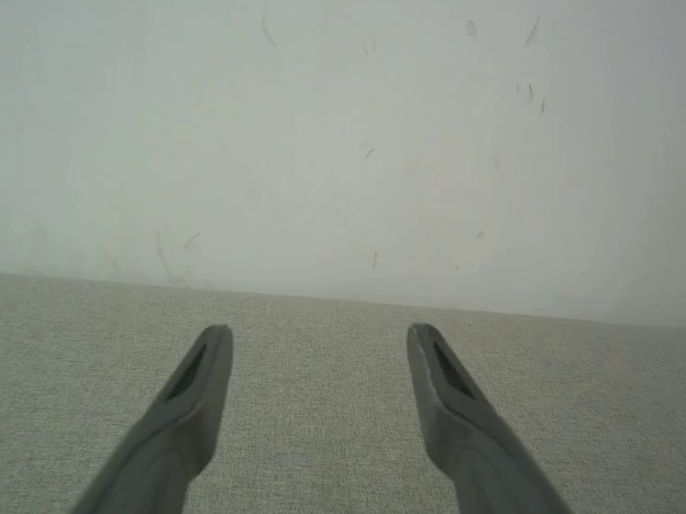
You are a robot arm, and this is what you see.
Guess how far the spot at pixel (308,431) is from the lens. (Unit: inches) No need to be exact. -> approx. 10 in
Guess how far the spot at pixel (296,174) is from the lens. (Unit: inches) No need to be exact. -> approx. 21 in
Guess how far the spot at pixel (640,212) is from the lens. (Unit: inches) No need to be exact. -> approx. 22 in
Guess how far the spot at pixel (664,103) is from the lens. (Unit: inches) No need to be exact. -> approx. 20 in
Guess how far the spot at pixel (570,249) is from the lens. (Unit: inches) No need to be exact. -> approx. 23 in
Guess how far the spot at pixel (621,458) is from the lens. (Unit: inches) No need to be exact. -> approx. 11 in
